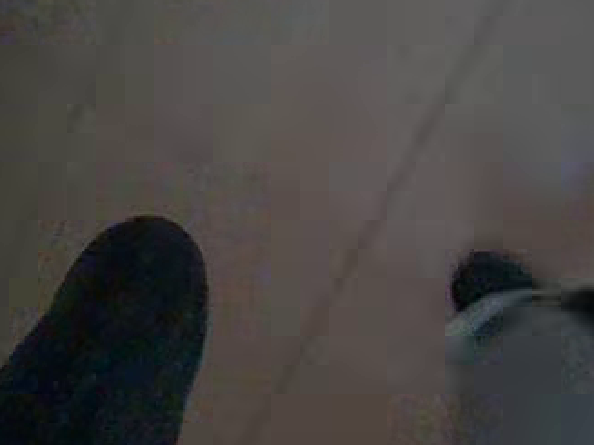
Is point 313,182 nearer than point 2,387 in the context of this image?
No

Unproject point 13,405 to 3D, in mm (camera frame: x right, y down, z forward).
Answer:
(-24, 16, 67)

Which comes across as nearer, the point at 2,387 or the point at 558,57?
the point at 2,387

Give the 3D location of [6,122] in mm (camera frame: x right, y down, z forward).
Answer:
(-277, -96, 757)

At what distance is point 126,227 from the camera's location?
9.8 cm

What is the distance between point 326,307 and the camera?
0.667 metres

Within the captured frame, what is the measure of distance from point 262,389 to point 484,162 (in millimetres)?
293

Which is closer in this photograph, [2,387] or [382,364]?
[2,387]

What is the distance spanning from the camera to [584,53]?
57.5 cm

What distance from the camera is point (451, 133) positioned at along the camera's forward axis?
61.2 centimetres

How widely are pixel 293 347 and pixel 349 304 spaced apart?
0.068 m

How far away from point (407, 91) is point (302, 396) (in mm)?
294

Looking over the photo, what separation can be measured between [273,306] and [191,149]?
15.7 centimetres

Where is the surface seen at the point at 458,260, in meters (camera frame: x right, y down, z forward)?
(0.141, 0.033, 0.631)

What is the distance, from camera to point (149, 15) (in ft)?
2.216

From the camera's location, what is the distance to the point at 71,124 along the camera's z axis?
2.363ft

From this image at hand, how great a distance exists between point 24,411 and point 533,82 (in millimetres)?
579

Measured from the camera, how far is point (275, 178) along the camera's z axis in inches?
25.88

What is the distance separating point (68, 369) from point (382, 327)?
1.970 ft

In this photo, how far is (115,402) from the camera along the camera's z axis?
0.072 m

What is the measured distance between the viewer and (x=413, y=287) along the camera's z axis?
64.5 cm
